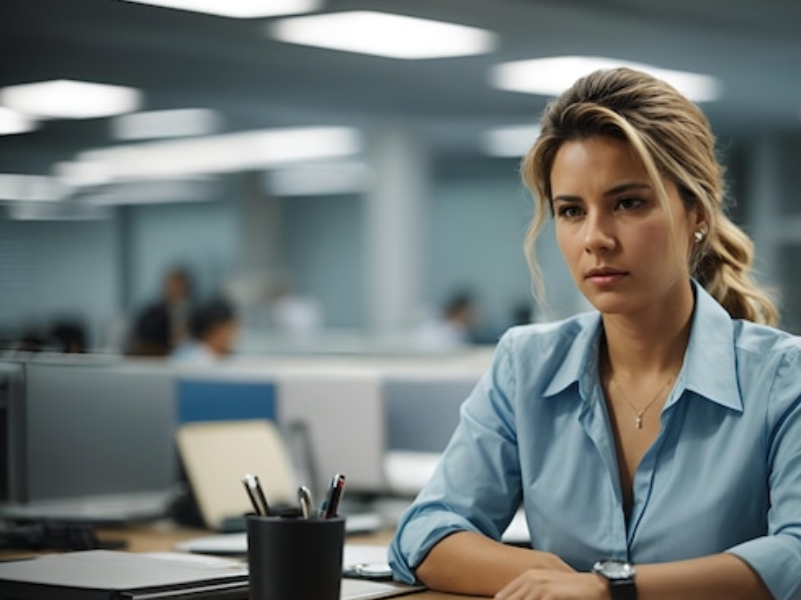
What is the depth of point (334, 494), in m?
1.34
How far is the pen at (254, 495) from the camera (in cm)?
137.0
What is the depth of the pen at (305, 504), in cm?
133.7
